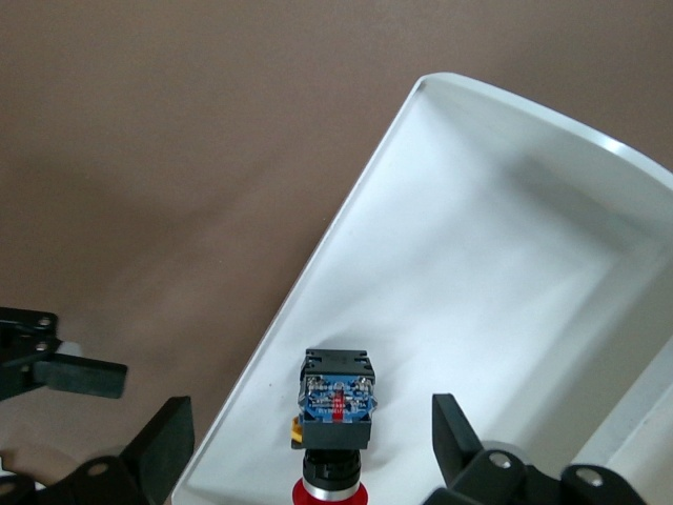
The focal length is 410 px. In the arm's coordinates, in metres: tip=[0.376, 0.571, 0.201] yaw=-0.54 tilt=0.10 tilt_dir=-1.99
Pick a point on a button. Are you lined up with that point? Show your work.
Button: at (335, 416)
Spot straight below the gripper: (314, 374)
Gap right in the image ≈ 0.009 m
Gap up in the image ≈ -0.019 m
Image right, in the arm's axes = (cos(yaw), sin(yaw)) = (cos(-0.54), sin(-0.54)) = (0.858, -0.514)
Image up, in the arm's axes = (-sin(yaw), cos(yaw)) = (0.514, 0.858)
Move = gap right × image right + gap up × image up = 0.009 × (0.858, -0.514) + (-0.019) × (0.514, 0.858) = (-0.002, -0.021) m
Goal = tip + move = (0.376, 0.571) + (-0.002, -0.021) = (0.374, 0.550) m
Length of the move = √((-0.002)² + (-0.021)²) = 0.021 m
Lined up (within 0.02 m)? 0.021 ≥ 0.02, so no
